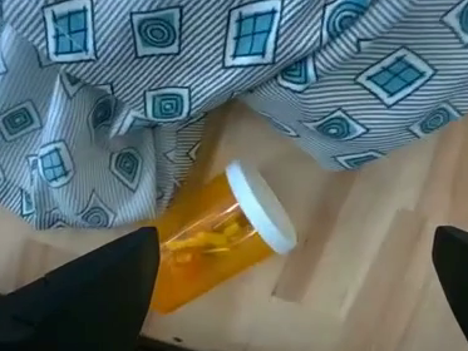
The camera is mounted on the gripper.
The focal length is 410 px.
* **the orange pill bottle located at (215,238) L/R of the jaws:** Left.
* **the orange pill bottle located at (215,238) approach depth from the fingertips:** 2 inches.
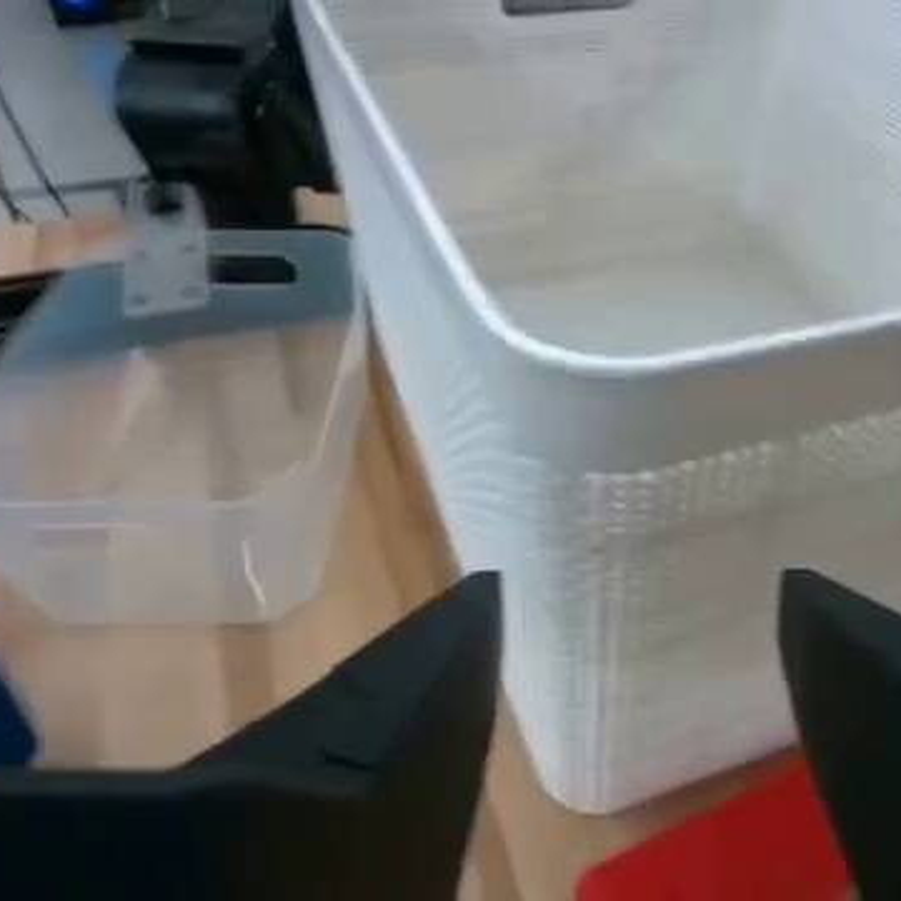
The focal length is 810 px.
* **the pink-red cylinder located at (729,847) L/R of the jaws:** Right.
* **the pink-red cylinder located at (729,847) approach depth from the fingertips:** 4 inches.
